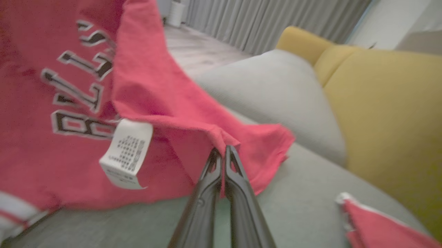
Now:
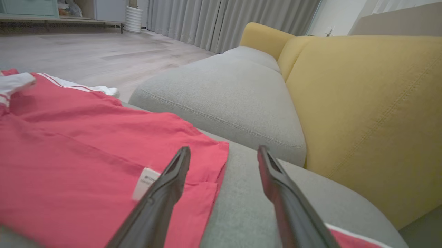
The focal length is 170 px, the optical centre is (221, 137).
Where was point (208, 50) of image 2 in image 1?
[242, 50]
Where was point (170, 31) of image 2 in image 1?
[207, 28]
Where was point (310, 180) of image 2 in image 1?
[357, 181]
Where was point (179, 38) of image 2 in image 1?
[215, 36]
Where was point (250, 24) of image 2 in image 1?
[290, 28]
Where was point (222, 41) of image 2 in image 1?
[257, 42]
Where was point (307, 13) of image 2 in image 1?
[350, 21]
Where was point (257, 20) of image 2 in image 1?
[297, 23]
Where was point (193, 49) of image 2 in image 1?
[227, 48]
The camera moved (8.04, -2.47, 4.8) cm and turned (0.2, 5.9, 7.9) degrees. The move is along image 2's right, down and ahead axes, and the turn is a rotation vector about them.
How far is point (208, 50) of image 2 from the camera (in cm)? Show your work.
Same point in image 1: (242, 50)
Lens distortion: small
Without the rotation = (242, 50) rotated by (-0.2, -5.9, -7.9) degrees = (212, 50)
Shift in x = 212 - 208 = 4 px, too small to triangulate
Estimated depth ≈ 326.0 cm
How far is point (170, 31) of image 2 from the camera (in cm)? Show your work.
Same point in image 1: (207, 28)
Lens distortion: small
Without the rotation = (207, 28) rotated by (-0.2, -5.9, -7.9) degrees = (174, 31)
Shift in x = 174 - 170 = 4 px, too small to triangulate
Estimated depth ≈ 325.0 cm
